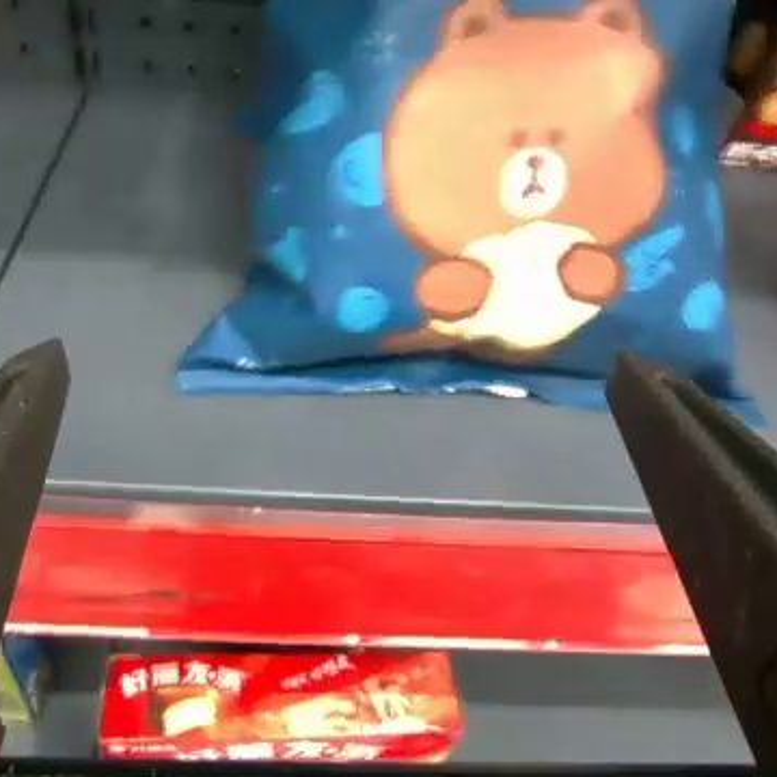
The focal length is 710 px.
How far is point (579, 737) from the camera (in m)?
0.612
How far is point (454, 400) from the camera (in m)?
0.257
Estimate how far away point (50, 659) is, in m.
0.575
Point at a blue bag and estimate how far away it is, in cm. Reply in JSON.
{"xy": [491, 130], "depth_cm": 20.6}
